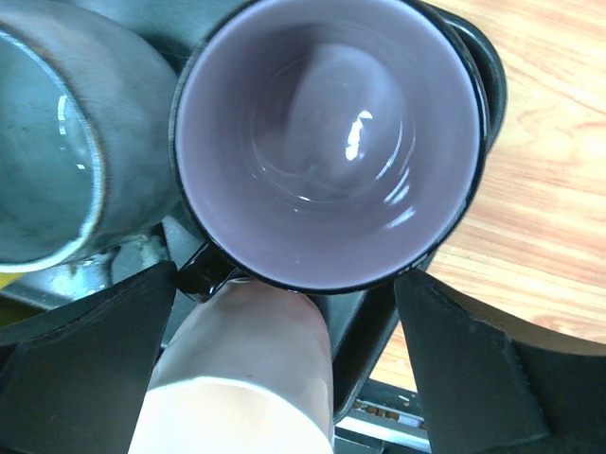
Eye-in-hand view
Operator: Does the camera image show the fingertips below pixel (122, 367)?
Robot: No.
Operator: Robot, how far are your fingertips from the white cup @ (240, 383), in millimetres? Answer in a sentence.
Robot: The Euclidean distance from the gripper fingertips to the white cup @ (240, 383) is 44mm.
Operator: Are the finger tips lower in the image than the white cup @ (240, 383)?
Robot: No.
